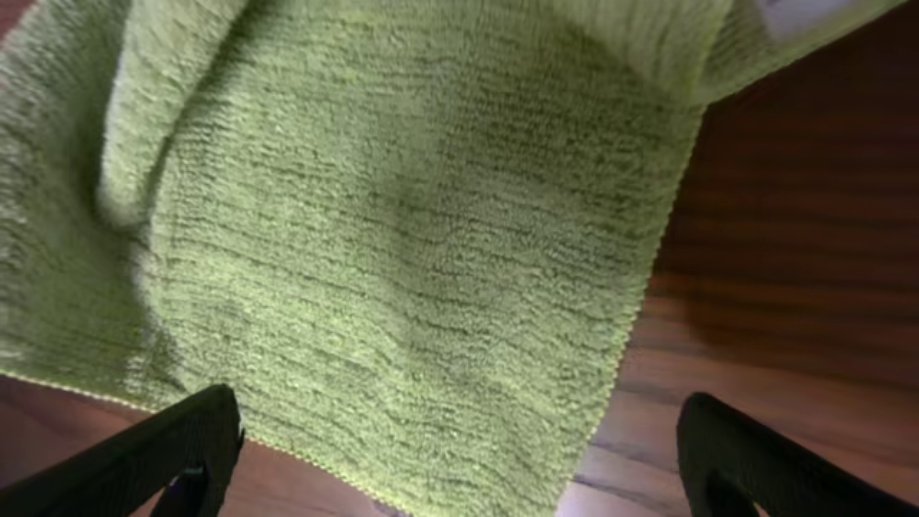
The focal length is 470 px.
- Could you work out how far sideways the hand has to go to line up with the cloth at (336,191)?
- 4cm to the left
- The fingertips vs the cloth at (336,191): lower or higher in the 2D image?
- lower
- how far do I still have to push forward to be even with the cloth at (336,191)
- ~6cm
